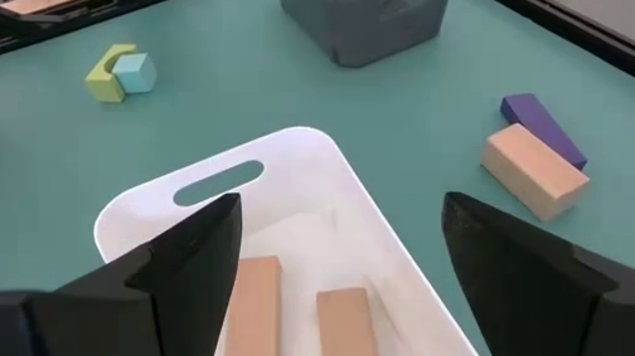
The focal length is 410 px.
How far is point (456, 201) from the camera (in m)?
0.10
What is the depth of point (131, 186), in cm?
32.9
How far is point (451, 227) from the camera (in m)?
0.10
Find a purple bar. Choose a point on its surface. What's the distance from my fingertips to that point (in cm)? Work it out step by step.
Where the fingertips would meet: at (340, 207), depth ≈ 10.9 cm
Purple bar: at (542, 121), depth ≈ 30.5 cm
Forward = object depth - fingertip depth = 30.5 - 10.9 = 19.6 cm
Right of the fingertips ≈ 17.1 cm
Down from the fingertips ≈ -3.1 cm
Distance = √(forward² + right² + down²) = √(19.6² + 17.1² + (-3.1)²) = 26.2 cm
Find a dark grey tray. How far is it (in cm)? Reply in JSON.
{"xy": [362, 3], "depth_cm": 34.1}
